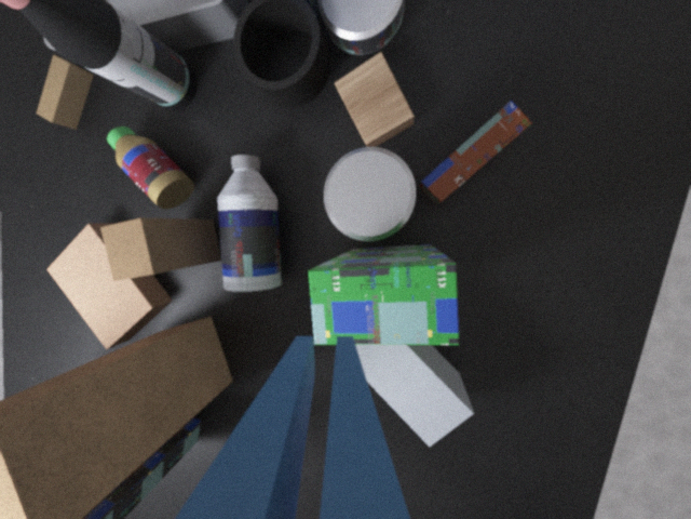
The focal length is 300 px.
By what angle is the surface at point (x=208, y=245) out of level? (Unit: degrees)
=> 90
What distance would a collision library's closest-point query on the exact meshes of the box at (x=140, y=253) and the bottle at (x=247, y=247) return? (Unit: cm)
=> 3
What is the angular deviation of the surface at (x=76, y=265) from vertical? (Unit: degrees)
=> 90
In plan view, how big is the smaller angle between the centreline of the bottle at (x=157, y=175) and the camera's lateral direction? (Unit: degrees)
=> 44
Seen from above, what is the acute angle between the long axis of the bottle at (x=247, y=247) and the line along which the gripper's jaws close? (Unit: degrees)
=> 89
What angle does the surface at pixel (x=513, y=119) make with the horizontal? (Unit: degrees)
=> 0
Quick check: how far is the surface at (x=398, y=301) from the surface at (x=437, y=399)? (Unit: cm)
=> 15
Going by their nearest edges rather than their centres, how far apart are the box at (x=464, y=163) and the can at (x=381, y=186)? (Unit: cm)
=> 1
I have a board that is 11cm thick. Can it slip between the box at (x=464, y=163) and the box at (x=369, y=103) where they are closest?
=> No.
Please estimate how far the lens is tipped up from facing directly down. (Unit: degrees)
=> 13
